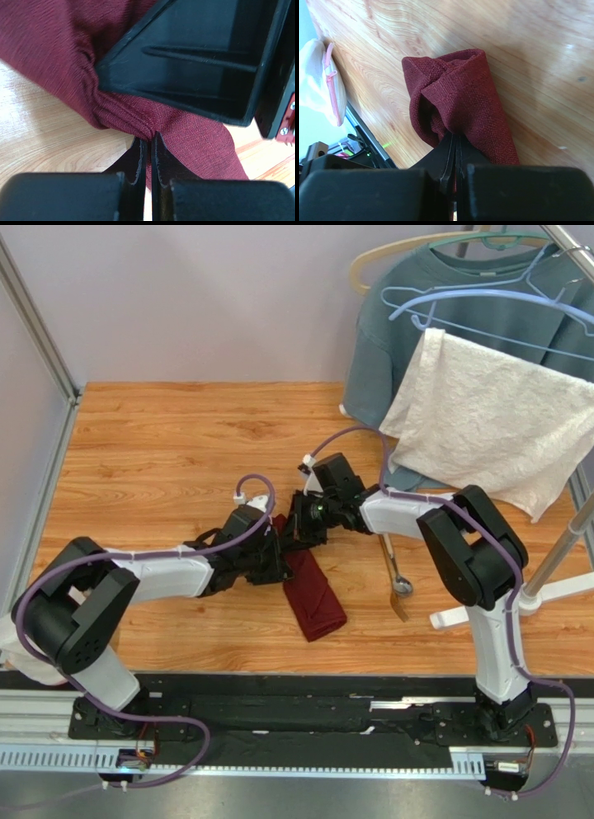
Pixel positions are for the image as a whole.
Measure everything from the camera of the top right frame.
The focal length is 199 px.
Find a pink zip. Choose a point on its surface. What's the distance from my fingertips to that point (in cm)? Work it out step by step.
Where the fingertips would meet: at (454, 132), depth ≈ 14.9 cm
Pink zip: at (333, 94), depth ≈ 38.6 cm
Ahead = object depth - fingertip depth = 38.6 - 14.9 = 23.7 cm
Right of the fingertips ≈ -24.0 cm
Down from the fingertips ≈ -4.7 cm
Straight-line distance = sqrt(ahead^2 + right^2 + down^2) = sqrt(23.7^2 + (-24.0)^2 + (-4.7)^2) = 34.1 cm
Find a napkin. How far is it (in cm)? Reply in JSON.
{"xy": [464, 92], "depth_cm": 10.2}
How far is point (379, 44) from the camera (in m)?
0.222
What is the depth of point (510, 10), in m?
0.095
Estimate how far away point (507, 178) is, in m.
0.033
